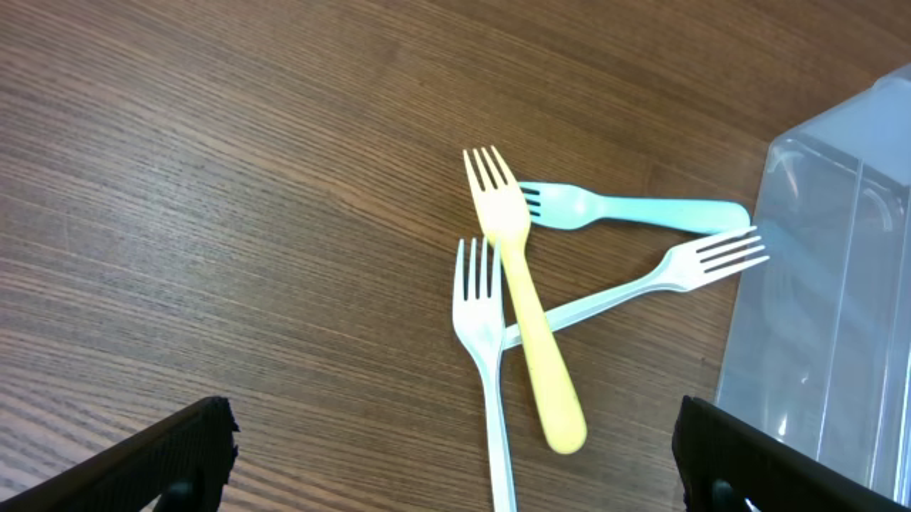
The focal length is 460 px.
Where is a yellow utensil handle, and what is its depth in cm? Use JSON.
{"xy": [551, 384], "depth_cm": 22.6}
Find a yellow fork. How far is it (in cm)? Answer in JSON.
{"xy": [501, 206], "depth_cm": 23.0}
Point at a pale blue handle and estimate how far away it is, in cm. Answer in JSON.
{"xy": [701, 215], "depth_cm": 26.8}
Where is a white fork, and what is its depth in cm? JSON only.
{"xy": [693, 265], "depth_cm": 26.4}
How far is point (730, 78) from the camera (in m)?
0.304
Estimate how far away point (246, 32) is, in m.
0.238
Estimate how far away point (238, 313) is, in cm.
21.3
